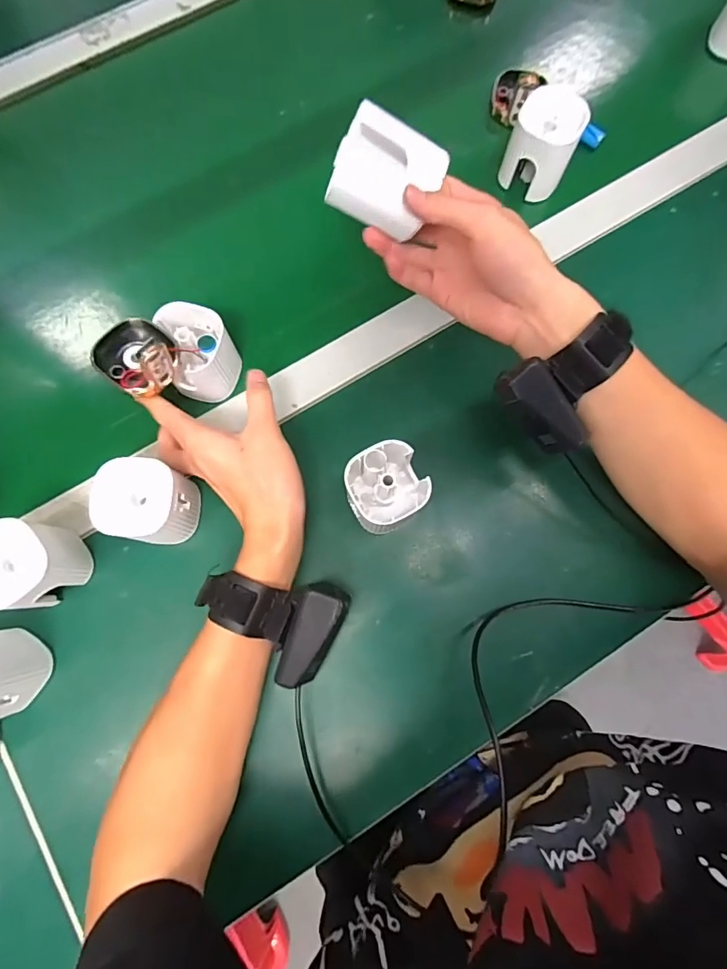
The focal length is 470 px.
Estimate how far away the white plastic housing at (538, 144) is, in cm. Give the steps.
Edge pixels: (577, 94), (525, 201)
True span: about 10.9 cm
Span in the image = sqrt((577 - 525)^2 + (201 - 94)^2) = 119 px
Depth = focal length * true span / span in the image = 470 * 10.9 / 119 = 43.1 cm
